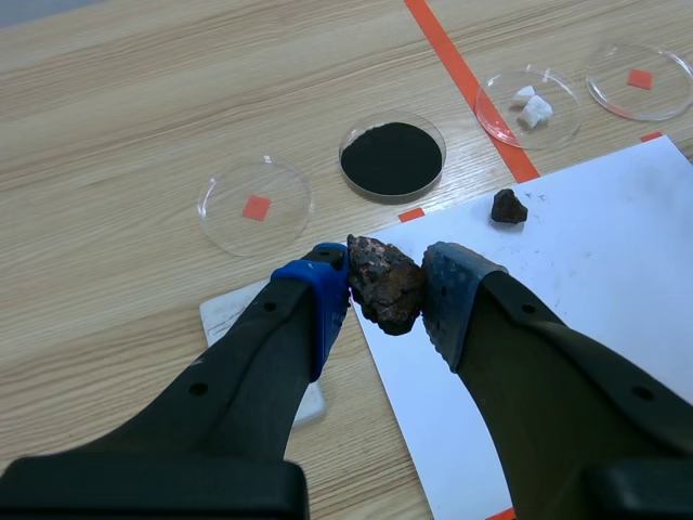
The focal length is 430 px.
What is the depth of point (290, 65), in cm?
41.9
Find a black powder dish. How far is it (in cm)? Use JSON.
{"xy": [391, 161], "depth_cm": 35.7}
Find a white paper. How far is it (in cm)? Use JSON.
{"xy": [602, 249], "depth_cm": 31.5}
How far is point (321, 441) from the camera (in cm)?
27.0
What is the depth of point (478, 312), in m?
0.114
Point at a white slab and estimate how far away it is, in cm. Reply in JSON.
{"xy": [220, 313], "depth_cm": 30.1}
